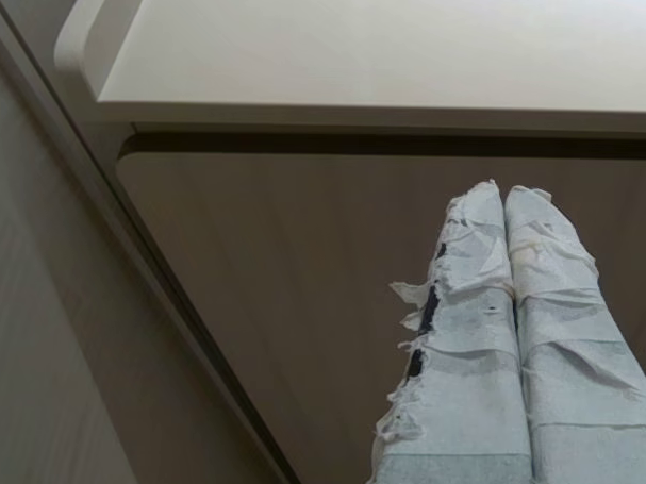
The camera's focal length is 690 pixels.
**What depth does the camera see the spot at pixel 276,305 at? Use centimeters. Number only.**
55.4

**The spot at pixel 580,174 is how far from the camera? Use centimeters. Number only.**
38.5

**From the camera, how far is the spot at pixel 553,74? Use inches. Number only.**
14.3

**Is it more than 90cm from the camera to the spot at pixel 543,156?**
No

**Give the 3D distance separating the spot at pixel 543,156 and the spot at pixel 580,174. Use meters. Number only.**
0.027

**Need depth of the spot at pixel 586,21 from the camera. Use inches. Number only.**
15.2

